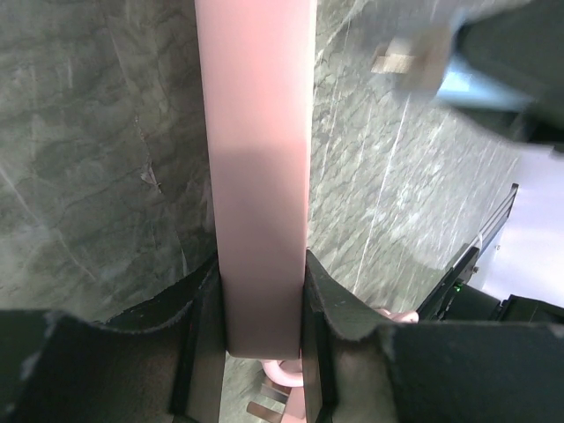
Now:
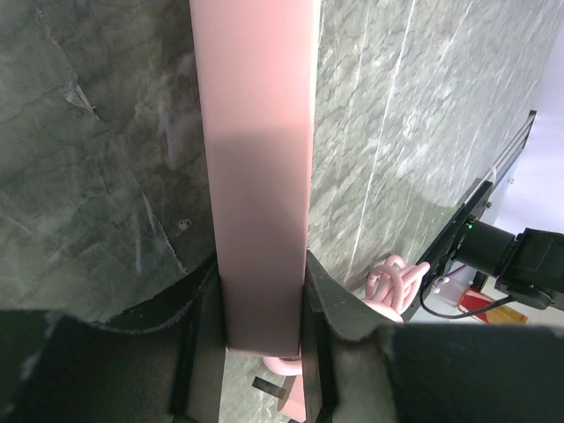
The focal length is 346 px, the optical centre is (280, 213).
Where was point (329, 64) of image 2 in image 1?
[337, 149]
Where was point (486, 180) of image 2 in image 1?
[473, 245]
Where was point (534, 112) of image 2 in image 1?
[516, 185]
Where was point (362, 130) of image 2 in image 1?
[362, 201]
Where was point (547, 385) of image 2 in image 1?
on the gripper
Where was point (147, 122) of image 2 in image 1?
[194, 194]
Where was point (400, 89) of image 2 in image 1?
[395, 167]
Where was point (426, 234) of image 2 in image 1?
[416, 295]
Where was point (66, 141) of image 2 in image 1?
[134, 208]
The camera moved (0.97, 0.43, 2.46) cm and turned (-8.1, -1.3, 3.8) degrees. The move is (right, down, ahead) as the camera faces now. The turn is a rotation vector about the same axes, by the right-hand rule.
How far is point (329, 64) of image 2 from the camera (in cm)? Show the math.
Same point in image 1: (337, 149)
Lens distortion: small
With the camera's turn undone = (337, 149) rotated by (8.1, 1.3, -3.8) degrees = (341, 92)
Shift in y = 92 - 64 = 28 px
Pixels from centre = 92 - 213 = -121 px
Depth = (focal length * move down - pixels from centre * move ahead) / shift = (346 * 0.43 - (-121) * 2.46) / 28 = (148.78 - (-297.66)) / 28 = 446.44 / 28 = 15.9 cm
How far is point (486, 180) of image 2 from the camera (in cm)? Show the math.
Same point in image 1: (473, 245)
Lens distortion: small
With the camera's turn undone = (473, 245) rotated by (8.1, 1.3, -3.8) degrees = (483, 183)
Shift in x = 483 - 486 = -3 px, too small to triangulate
Estimated depth ~ 51.4 cm
